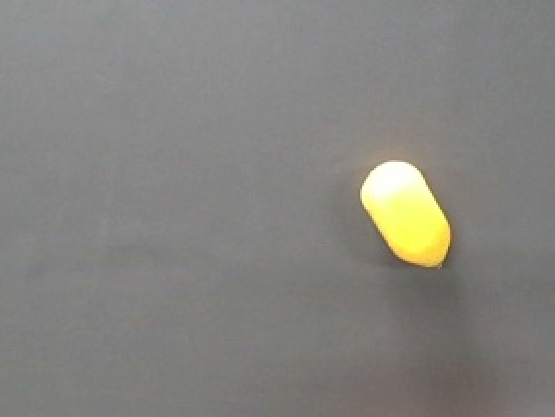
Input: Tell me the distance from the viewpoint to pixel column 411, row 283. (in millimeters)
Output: 597 millimeters
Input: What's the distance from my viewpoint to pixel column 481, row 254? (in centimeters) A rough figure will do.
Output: 59 centimeters
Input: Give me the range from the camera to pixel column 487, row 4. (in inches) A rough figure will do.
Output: 22 inches
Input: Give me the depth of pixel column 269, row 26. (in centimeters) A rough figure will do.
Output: 57 centimeters
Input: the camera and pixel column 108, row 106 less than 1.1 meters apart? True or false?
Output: true
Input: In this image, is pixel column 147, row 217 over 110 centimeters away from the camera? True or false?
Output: false
